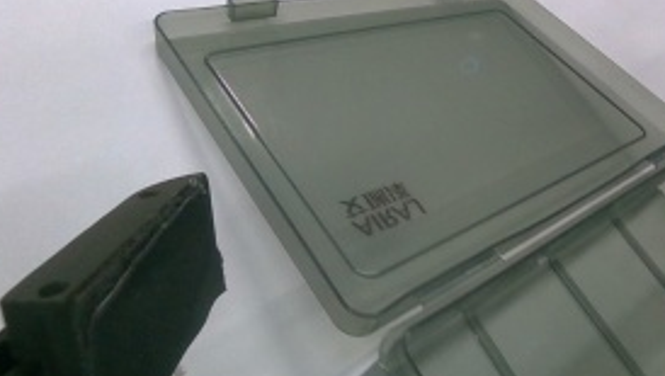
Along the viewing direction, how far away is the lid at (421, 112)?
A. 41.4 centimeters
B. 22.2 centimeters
B

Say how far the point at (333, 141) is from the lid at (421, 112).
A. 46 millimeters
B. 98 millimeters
A

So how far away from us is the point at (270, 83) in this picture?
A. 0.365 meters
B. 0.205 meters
B

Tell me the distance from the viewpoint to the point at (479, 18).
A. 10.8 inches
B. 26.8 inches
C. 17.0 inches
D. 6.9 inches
A

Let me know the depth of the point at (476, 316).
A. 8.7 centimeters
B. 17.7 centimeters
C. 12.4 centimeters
B

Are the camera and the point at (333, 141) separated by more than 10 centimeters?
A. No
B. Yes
B

